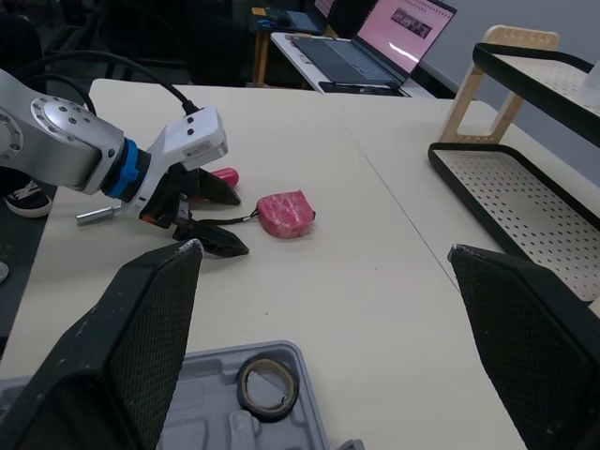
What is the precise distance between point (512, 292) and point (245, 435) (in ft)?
0.676

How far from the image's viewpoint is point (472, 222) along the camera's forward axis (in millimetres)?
464

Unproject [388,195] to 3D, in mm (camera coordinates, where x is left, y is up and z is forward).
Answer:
(-117, 41, 481)

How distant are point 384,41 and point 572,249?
939 millimetres

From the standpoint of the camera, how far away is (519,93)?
40.4 centimetres

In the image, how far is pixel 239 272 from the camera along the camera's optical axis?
1.136 ft

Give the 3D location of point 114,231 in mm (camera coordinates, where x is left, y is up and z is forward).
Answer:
(181, -4, 359)

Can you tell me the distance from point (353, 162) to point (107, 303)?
48.7 cm

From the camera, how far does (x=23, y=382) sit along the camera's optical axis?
22.5cm

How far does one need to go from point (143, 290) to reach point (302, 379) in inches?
8.40

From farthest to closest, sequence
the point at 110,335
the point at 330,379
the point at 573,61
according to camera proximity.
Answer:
the point at 573,61 > the point at 330,379 > the point at 110,335

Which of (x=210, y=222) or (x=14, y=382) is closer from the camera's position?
(x=14, y=382)

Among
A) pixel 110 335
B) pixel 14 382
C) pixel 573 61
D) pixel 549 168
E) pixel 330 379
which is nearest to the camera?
pixel 110 335

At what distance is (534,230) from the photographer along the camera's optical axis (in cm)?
44.7

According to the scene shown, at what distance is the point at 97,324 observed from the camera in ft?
0.202

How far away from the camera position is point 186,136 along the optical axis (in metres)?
0.295

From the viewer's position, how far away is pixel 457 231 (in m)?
0.448

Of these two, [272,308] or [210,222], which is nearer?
[272,308]

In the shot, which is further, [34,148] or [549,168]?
[549,168]

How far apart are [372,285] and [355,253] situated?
43 millimetres

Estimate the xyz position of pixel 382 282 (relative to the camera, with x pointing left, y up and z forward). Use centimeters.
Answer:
(-8.3, -5.6, 36.6)

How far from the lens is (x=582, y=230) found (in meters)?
0.463

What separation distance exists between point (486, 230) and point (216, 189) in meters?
0.333
